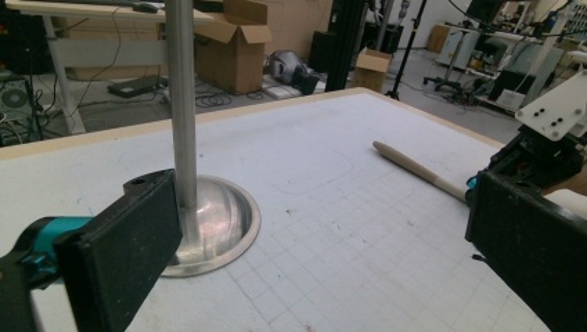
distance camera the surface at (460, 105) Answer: 3.207 m
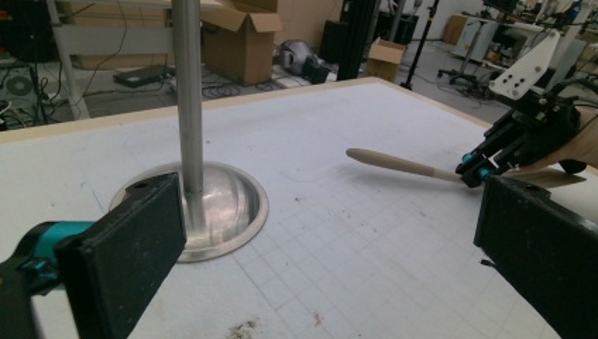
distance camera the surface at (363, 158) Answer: 0.399 m
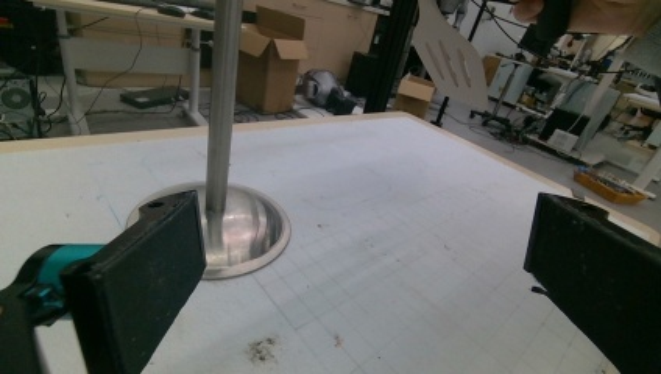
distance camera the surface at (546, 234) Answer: 0.087 m
